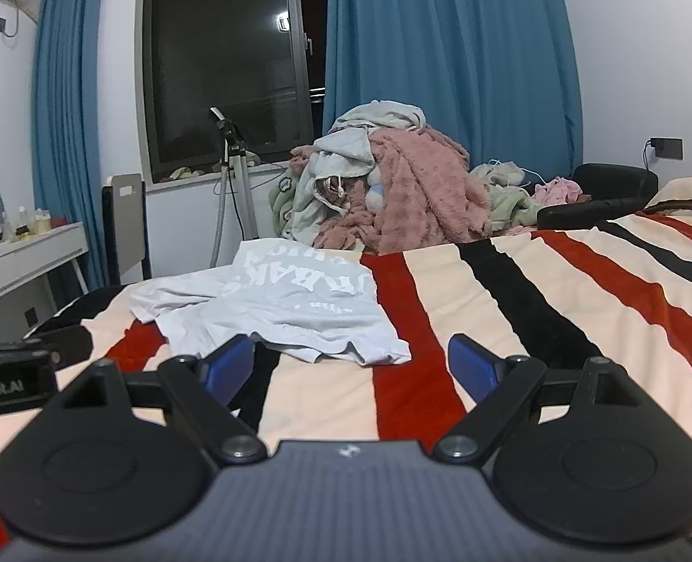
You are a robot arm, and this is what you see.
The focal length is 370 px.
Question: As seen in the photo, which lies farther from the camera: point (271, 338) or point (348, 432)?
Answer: As for point (271, 338) and point (348, 432), the farther away is point (271, 338).

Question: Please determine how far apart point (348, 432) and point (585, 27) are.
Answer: The actual distance between point (348, 432) and point (585, 27) is close to 219.3cm.

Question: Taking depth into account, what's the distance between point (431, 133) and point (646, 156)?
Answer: As the crow flies, point (431, 133) to point (646, 156) is 104.9cm.

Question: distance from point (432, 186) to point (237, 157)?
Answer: A string stretched from point (432, 186) to point (237, 157) would measure 79.4cm.

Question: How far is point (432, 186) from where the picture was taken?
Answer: Point (432, 186) has a depth from the camera of 119.8cm.

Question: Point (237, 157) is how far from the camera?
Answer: As far as I can tell, point (237, 157) is 141.0cm from the camera.

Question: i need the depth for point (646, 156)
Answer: Along the camera's viewing axis, point (646, 156) is 119.8cm out.

